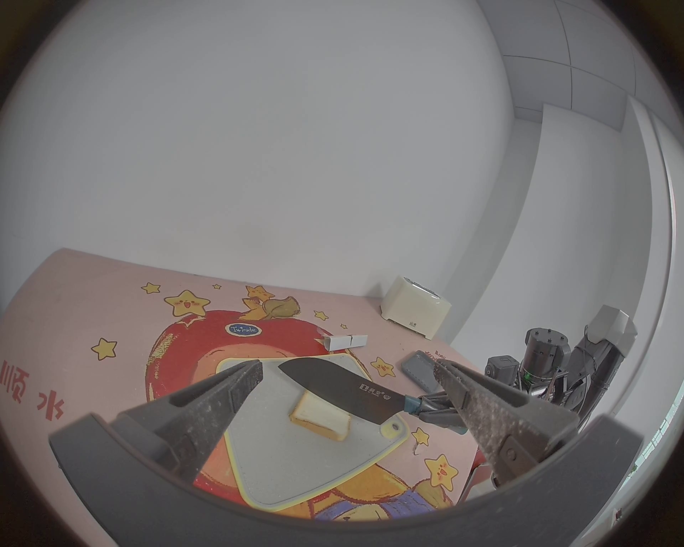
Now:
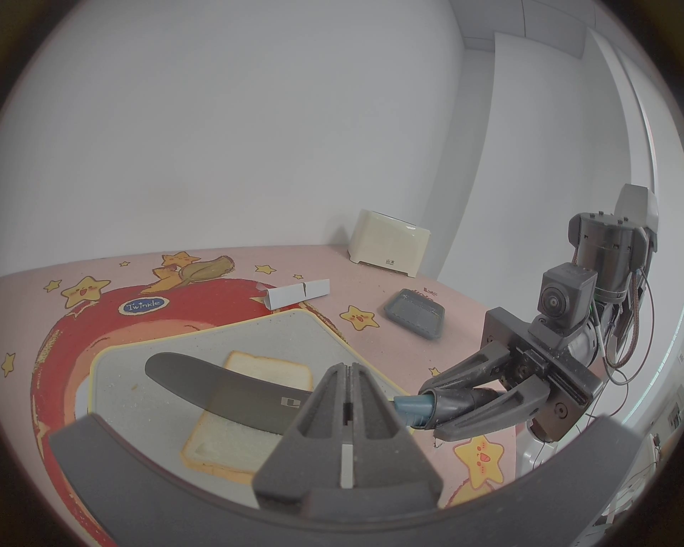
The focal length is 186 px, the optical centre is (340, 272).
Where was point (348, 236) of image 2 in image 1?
[383, 293]
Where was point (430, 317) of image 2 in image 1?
[433, 376]
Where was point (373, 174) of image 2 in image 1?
[413, 243]
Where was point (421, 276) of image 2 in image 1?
[436, 340]
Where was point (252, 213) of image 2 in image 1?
[316, 266]
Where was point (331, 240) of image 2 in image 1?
[368, 293]
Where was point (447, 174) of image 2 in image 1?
[480, 243]
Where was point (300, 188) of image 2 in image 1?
[355, 252]
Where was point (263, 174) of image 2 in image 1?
[331, 239]
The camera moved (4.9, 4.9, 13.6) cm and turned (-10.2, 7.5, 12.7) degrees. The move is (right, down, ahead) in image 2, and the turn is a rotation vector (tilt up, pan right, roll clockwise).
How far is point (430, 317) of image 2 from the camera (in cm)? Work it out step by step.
Same point in image 1: (433, 376)
Lens distortion: too large to triangulate
Depth by eye: about 34.2 cm
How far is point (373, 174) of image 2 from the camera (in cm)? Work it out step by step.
Same point in image 1: (413, 243)
Lens distortion: too large to triangulate
Depth by eye: about 66.5 cm
